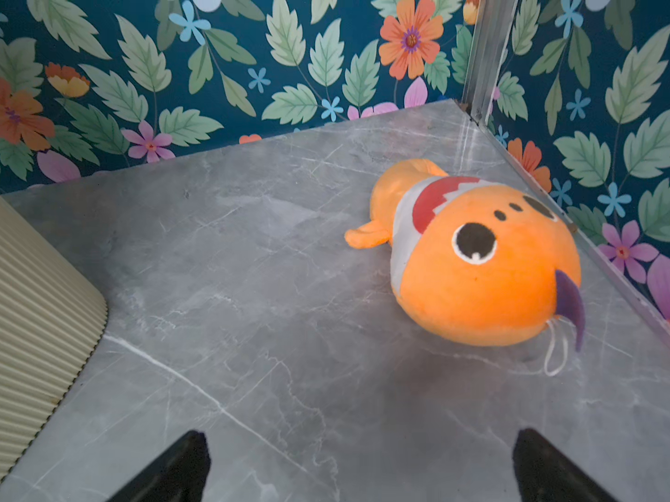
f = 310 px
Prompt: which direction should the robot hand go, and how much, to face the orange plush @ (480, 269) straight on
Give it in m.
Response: 0.069 right, then 0.012 up

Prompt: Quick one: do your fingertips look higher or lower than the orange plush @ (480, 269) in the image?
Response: lower

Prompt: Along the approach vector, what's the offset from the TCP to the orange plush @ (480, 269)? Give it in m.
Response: 0.091

